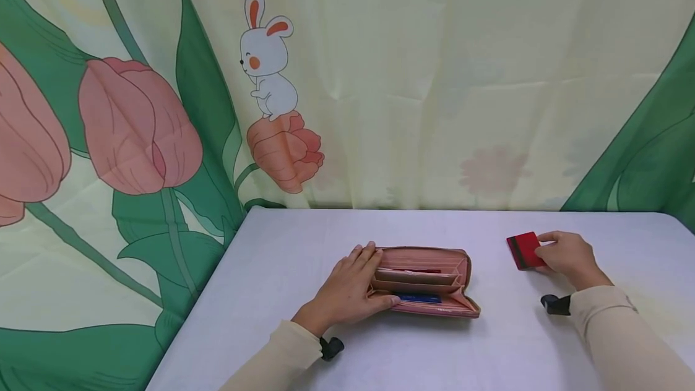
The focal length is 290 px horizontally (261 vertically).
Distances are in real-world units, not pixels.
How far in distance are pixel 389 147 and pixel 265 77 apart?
312 mm

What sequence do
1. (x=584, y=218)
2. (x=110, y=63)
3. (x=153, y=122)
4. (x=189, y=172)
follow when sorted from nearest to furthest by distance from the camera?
(x=110, y=63)
(x=153, y=122)
(x=189, y=172)
(x=584, y=218)

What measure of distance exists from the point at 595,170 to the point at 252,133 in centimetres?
74.4

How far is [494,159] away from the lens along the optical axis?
2.170 feet

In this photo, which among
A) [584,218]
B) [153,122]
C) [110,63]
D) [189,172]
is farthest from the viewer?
[584,218]

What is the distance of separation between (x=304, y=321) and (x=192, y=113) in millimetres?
523

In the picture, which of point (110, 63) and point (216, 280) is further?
point (216, 280)

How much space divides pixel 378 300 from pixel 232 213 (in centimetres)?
47.0

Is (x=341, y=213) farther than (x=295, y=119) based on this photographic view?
Yes

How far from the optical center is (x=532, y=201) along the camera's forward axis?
2.382 feet

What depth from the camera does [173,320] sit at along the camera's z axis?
548 mm

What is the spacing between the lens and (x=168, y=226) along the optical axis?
574mm

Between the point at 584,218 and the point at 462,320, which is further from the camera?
the point at 584,218

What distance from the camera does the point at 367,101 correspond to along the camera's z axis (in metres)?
0.602

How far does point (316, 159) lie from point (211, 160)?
25.3 centimetres

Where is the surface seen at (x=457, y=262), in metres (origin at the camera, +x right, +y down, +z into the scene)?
(0.201, 0.136, 0.537)

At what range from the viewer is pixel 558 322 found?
0.494m

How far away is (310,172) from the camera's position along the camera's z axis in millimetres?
776

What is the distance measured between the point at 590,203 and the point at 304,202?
69.7 centimetres

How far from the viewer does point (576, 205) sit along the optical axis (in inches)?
27.95

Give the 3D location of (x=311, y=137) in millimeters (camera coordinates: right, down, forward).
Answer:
(-88, -156, 698)

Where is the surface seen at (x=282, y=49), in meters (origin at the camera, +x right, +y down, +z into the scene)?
(-0.126, -0.312, 0.562)

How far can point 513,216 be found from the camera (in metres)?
0.701
